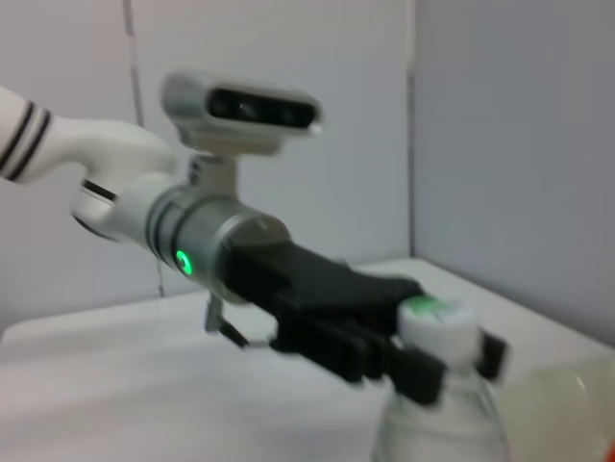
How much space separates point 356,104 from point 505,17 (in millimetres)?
248

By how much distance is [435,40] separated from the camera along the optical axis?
840 millimetres

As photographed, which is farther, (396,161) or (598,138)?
(396,161)

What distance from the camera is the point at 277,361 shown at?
586 mm

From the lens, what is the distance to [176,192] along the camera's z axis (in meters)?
0.396

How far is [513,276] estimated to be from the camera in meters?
0.743

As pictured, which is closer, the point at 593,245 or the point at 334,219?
the point at 593,245

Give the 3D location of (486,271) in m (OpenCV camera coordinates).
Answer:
(0.234, 0.054, 0.793)

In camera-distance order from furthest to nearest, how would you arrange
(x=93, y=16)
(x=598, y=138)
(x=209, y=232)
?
(x=93, y=16) → (x=598, y=138) → (x=209, y=232)

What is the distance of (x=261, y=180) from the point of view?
2.765ft

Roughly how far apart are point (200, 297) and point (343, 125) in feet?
1.084

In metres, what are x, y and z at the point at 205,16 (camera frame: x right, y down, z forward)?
(-0.142, -0.282, 0.767)

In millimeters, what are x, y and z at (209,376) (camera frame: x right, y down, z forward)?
(-100, 139, 563)

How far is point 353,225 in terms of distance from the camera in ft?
3.005

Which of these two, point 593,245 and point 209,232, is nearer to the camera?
point 209,232

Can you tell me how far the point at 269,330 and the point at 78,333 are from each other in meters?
0.229

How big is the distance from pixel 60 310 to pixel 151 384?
0.942 ft

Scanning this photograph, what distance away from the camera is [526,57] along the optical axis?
683mm

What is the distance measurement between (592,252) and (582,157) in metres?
0.101

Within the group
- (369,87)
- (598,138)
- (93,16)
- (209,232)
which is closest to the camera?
(209,232)

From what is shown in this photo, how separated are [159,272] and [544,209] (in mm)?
509

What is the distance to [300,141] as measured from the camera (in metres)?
0.854

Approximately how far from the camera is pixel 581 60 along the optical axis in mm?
610
